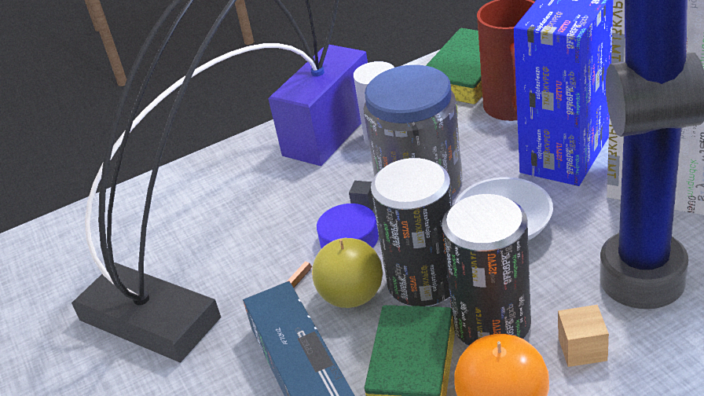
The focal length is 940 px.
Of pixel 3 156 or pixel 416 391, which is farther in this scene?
pixel 3 156

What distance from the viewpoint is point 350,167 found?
1.009 m

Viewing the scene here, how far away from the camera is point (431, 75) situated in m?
0.905

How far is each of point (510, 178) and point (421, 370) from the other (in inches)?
10.08

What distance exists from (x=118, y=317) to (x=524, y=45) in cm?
44.3

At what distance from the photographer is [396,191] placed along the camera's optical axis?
0.770m

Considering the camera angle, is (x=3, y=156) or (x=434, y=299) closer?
(x=434, y=299)

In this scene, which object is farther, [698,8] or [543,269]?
[543,269]

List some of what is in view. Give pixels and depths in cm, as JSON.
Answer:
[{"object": "box", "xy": [562, 86], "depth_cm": 86.6}, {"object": "jar", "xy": [413, 119], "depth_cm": 87.1}, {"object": "block", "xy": [583, 335], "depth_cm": 74.0}]

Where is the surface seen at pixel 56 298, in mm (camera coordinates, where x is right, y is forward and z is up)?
(-287, 914, -97)

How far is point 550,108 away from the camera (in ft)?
2.915

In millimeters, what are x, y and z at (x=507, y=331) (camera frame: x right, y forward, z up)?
(127, 765, -109)

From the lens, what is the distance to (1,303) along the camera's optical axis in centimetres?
91.9

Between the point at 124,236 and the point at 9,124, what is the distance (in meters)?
1.757

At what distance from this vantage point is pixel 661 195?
0.732 metres

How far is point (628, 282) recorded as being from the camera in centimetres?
77.8

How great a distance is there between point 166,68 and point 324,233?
1.898 m

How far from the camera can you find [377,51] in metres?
2.585
